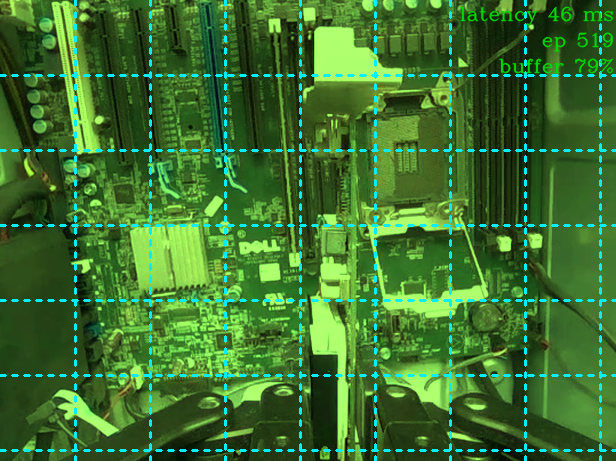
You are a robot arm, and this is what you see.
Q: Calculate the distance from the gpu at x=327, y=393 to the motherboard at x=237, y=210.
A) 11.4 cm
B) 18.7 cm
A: B
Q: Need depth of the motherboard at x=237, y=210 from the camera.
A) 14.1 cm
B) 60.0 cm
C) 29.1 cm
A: C
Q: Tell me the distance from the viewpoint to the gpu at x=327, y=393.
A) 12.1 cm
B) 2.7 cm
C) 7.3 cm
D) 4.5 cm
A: A
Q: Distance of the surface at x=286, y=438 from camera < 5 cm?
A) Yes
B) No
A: B
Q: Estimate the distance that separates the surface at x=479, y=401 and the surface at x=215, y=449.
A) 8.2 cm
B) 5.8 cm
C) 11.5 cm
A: B
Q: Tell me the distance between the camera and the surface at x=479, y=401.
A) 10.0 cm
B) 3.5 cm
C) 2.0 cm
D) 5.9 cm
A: A
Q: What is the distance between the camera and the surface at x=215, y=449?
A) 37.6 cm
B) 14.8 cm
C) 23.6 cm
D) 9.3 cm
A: D
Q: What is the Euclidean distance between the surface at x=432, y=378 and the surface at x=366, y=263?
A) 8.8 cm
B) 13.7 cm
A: A
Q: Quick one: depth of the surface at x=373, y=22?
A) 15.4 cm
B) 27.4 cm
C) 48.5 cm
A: B
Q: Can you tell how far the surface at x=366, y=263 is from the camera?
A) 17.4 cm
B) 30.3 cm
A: B
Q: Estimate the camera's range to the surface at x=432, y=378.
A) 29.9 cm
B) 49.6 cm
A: A
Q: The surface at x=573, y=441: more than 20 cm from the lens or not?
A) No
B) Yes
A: A
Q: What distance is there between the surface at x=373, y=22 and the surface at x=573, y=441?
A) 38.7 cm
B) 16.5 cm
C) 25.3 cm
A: C
